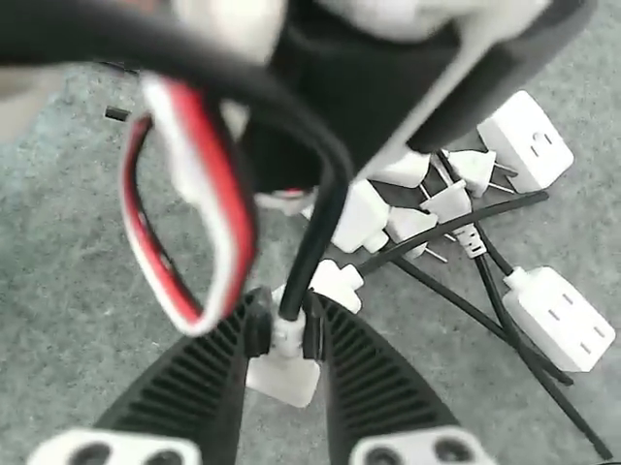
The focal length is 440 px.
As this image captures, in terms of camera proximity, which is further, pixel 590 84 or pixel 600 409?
pixel 590 84

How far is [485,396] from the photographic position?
0.22 meters

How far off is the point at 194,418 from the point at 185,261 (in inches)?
5.15

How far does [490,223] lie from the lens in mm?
243

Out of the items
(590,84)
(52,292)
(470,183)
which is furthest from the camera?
(590,84)

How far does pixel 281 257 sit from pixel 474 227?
0.335 feet

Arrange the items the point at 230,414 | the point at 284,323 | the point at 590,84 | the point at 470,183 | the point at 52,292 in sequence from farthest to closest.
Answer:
1. the point at 590,84
2. the point at 470,183
3. the point at 52,292
4. the point at 284,323
5. the point at 230,414

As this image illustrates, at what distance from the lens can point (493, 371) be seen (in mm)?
227

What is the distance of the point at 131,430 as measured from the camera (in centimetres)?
7.6

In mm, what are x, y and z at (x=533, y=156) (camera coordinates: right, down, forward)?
(118, -38, 230)

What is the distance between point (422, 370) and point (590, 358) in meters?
0.08

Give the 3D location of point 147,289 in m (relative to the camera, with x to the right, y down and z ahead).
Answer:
(-0.073, 0.028, 0.202)

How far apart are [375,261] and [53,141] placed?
0.16m

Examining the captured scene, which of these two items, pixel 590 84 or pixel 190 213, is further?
pixel 590 84

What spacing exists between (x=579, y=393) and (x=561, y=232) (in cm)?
8.7

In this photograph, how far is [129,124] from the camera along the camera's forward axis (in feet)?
0.70

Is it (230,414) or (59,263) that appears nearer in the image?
(230,414)

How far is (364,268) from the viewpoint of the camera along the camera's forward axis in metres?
0.22

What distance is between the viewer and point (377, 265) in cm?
21.6

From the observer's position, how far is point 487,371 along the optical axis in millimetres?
226

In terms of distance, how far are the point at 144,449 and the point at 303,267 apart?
5.7 cm

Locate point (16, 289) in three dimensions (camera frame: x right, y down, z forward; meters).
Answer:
(-0.126, 0.026, 0.191)

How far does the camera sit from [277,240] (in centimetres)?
21.7
